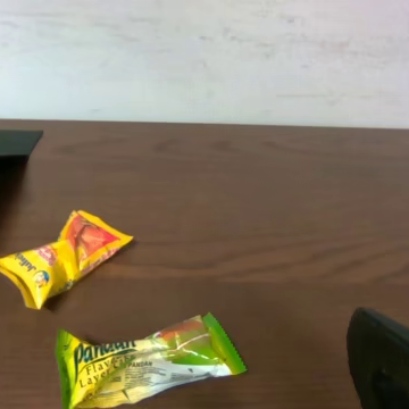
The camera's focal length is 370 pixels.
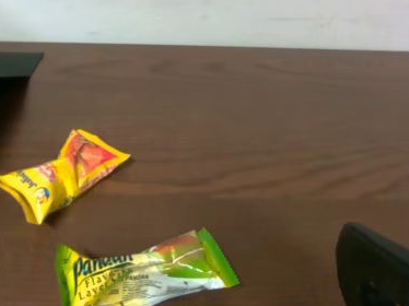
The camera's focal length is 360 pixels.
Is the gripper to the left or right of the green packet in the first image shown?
Right.
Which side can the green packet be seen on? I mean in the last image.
Left.
